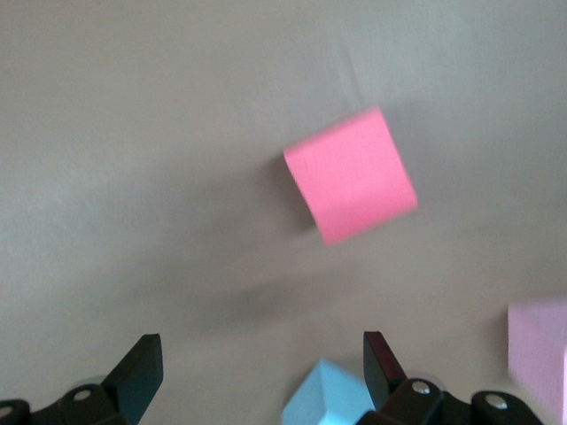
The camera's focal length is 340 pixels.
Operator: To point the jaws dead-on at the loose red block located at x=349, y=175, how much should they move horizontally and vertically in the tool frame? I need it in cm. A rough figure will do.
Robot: Right by 5 centimeters, up by 8 centimeters.
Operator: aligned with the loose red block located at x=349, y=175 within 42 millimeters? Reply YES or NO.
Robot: NO
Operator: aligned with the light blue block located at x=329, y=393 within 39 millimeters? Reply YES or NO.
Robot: NO
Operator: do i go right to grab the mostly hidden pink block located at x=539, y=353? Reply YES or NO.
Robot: YES
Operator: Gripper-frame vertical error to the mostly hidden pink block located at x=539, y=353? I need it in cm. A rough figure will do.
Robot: Down by 5 centimeters.
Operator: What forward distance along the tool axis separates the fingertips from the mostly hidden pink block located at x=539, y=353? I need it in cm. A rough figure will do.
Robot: Roughly 7 centimeters.
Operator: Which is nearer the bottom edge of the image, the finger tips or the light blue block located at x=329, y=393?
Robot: The light blue block located at x=329, y=393.
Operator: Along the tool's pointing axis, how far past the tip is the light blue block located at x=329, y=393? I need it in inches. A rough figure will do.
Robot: Approximately 3 inches.
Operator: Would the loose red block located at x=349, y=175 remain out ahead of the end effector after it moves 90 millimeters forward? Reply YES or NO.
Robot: NO
